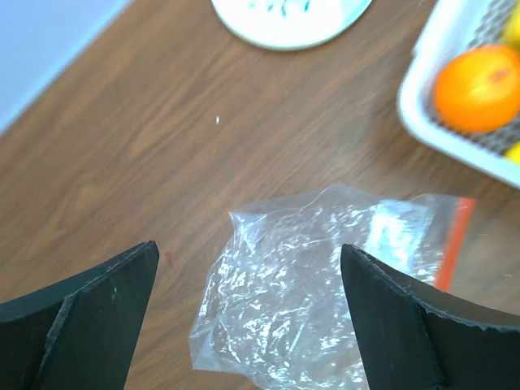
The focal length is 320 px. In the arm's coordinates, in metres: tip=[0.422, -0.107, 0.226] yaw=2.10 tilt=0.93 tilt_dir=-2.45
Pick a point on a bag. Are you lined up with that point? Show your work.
Bag: at (326, 292)
Spot straight below the gripper: (294, 232)
Error right in the image ≈ 0.036 m
Error up in the image ≈ -0.066 m
Image right, in the arm's axes = (cos(yaw), sin(yaw)) = (cos(2.10), sin(2.10)) = (-0.505, 0.863)
Image up, in the arm's axes = (-sin(yaw), cos(yaw)) = (-0.863, -0.505)
Move = error right · image right + error up · image up = 0.036 · (-0.505, 0.863) + (-0.066) · (-0.863, -0.505) = (0.039, 0.064) m
New position = tip + move = (0.422, -0.107) + (0.039, 0.064) = (0.461, -0.043) m
Distance to move = √(0.039² + 0.064²) = 0.075 m
Lined up (within 0.02 m)? 0.075 ≥ 0.02, so no
